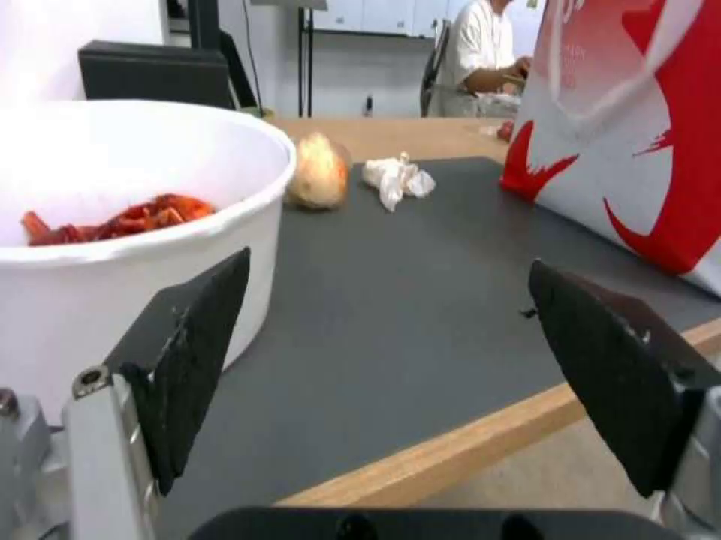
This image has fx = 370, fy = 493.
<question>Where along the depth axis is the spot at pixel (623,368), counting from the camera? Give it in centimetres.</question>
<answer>About 8 centimetres from the camera.</answer>
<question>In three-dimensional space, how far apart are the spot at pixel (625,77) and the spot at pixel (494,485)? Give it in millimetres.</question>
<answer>968 millimetres</answer>
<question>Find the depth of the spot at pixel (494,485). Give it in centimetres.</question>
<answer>Looks like 108 centimetres.</answer>
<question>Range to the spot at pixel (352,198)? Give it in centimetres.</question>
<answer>Estimated at 47 centimetres.</answer>
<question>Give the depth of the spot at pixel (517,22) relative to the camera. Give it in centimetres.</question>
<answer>That's 225 centimetres.</answer>
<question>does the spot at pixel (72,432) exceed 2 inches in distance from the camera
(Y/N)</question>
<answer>Y</answer>
